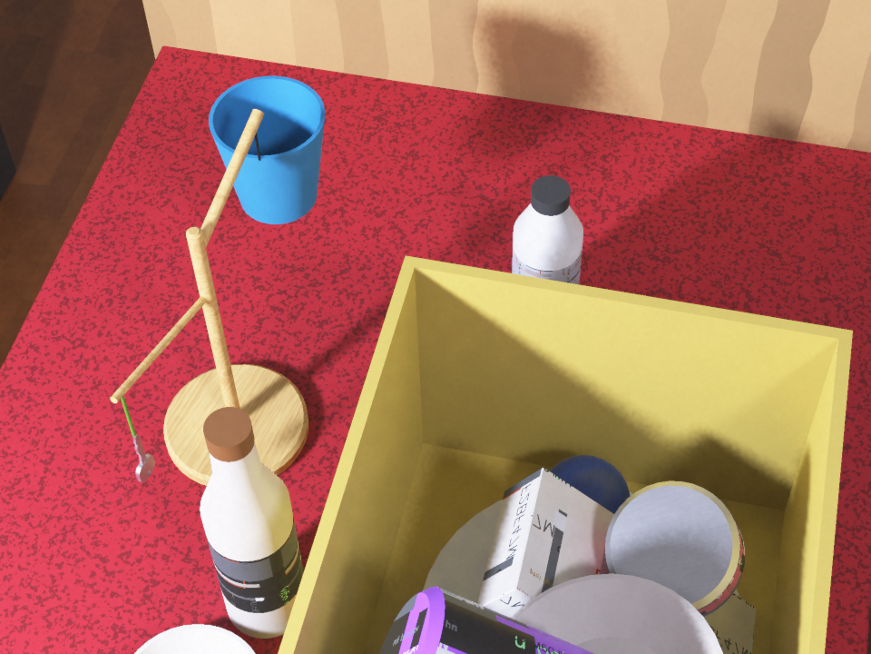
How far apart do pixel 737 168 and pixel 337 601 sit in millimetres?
621

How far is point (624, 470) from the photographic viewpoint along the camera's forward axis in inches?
46.22

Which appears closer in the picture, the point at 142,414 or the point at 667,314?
the point at 667,314

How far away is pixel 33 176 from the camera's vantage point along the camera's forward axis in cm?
268.2

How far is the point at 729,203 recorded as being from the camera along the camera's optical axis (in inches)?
53.59

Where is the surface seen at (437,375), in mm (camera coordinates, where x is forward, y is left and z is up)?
(1133, -2, -36)

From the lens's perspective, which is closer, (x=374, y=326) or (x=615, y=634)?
(x=615, y=634)

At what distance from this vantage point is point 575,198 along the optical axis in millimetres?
1369

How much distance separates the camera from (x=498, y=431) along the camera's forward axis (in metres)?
1.172

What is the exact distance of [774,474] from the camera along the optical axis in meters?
1.132

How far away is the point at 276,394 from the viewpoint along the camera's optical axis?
1.228 metres

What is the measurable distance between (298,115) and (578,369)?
289 mm

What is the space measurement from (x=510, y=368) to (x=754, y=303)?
290mm

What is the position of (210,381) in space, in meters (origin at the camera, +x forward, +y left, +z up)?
(1.238, 0.182, -0.044)

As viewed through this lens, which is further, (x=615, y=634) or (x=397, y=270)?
(x=397, y=270)

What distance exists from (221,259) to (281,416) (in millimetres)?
187

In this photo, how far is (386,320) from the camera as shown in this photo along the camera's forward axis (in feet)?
3.318
